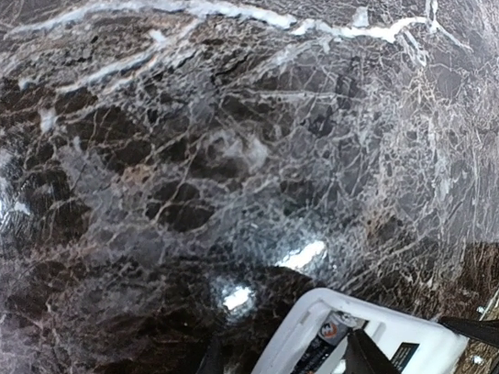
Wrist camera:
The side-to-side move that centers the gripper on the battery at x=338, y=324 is 0.02 m right.
